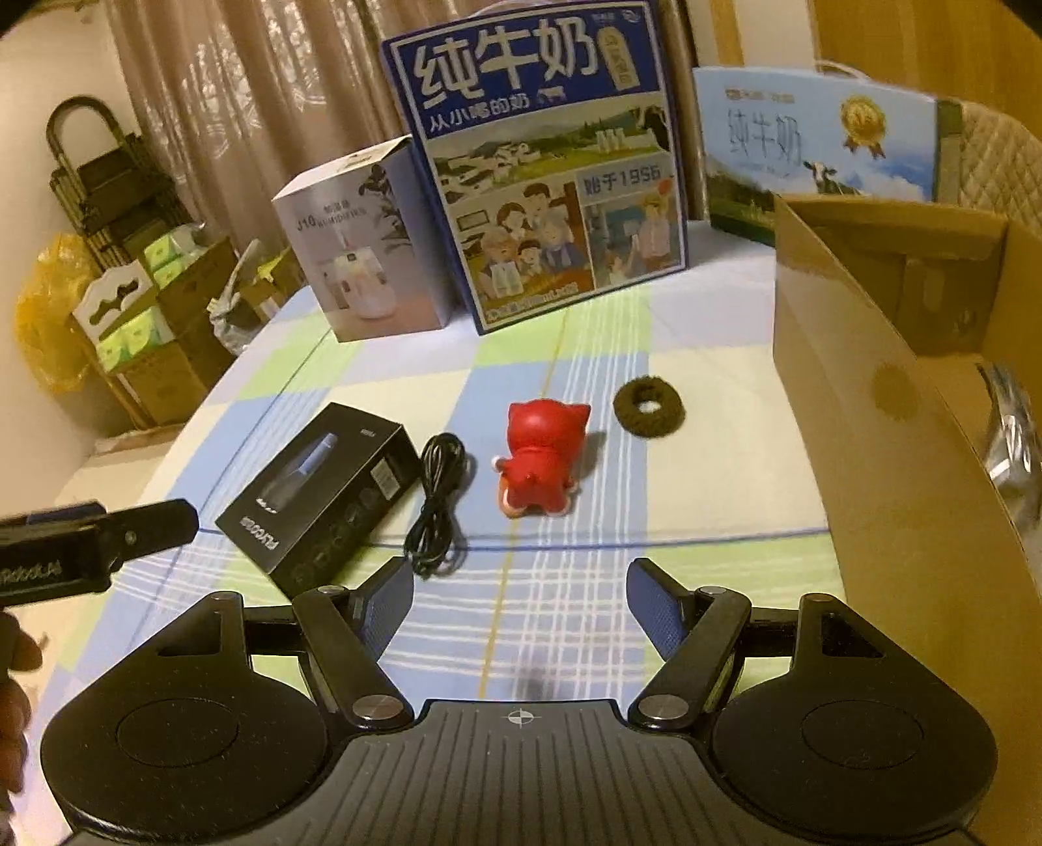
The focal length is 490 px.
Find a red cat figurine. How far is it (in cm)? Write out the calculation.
Pixel: (544, 430)
Edges: (526, 510), (549, 400)
Apparent size = sqrt((549 - 526)**2 + (510 - 400)**2) = 112 px
Actual size ~ 6.4 cm
Distance from the camera = focal length * actual size / apparent size = 490 * 6.4 / 112 = 28.0 cm
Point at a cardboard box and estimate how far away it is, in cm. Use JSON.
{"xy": [891, 295], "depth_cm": 25.5}
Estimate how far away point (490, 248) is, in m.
0.382
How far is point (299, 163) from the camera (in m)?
1.266
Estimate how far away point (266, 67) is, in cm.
100.9
